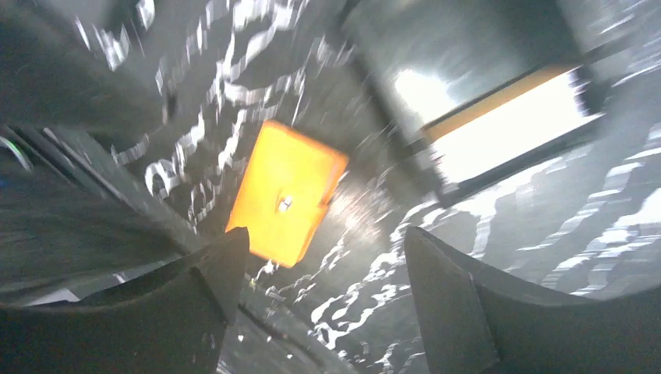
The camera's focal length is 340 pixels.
How wide is the orange wallet from the gripper's point of view? roughly 7.8 cm
The orange wallet — how long is it? It's 11.2 cm long.
